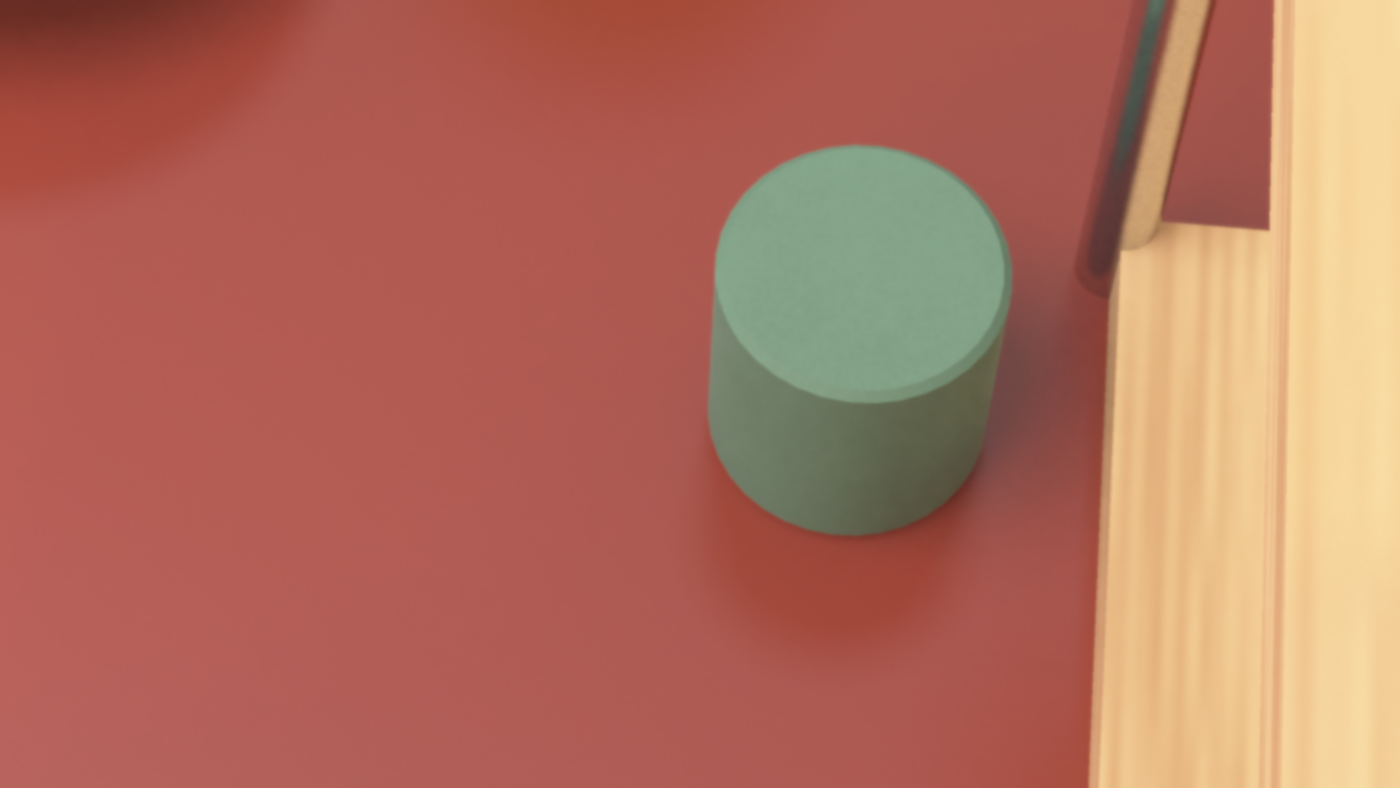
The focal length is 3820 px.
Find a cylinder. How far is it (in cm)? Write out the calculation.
Position in the image: (856, 338)
Opposite edges: (849, 534), (870, 146)
Size in the image = √((870 − 849)² + (534 − 146)²) = 389 px
Physical size ≈ 5.4 cm
Distance from the camera = focal length × physical size / size in the image = 3820 × 5.4 / 389 = 53.0 cm
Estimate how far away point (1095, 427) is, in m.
0.528
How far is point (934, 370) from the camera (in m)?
0.486
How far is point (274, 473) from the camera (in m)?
0.522
